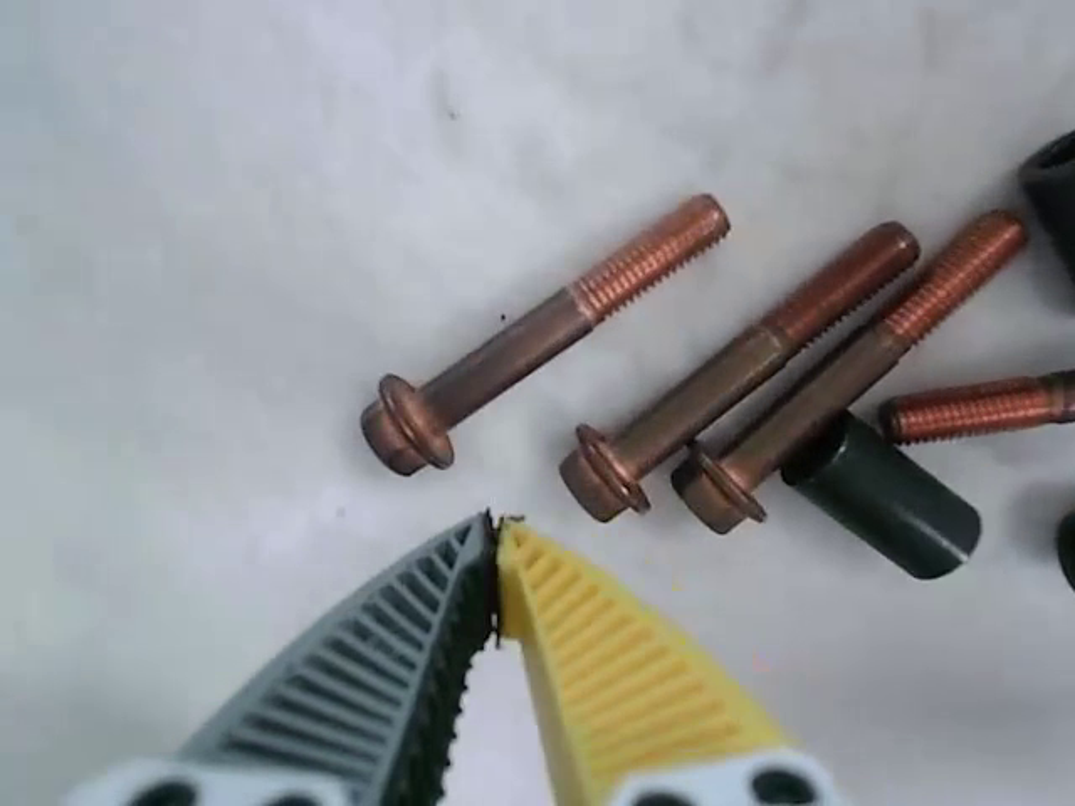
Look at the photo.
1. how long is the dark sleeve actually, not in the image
approximately 3.7 centimeters
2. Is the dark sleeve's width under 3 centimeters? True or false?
true
